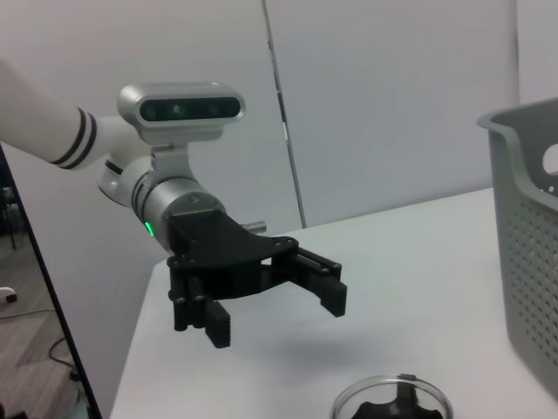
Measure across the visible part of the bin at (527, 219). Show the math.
True size: about 20.0 cm
Edge pixels: (517, 106), (517, 354)
Size in pixels = 354 - 106 = 248 px
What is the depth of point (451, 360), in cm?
44.7
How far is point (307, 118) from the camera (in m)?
0.78
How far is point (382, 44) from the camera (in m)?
0.76
